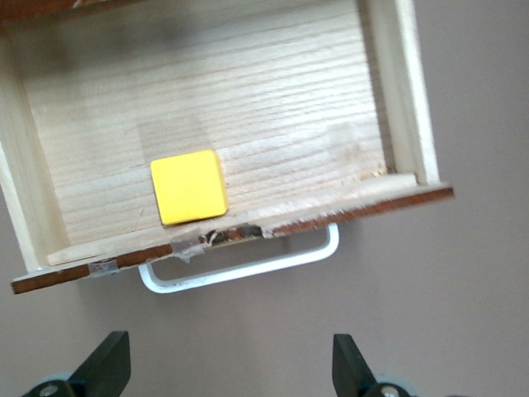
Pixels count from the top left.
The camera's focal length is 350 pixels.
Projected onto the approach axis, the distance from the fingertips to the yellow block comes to 10.6 centimetres.
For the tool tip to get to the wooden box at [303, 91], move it 5.3 centimetres to the right, 15.2 centimetres up and 15.7 centimetres forward.
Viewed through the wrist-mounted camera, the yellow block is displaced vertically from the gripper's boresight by 7.6 centimetres up.
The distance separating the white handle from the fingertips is 14.2 centimetres.
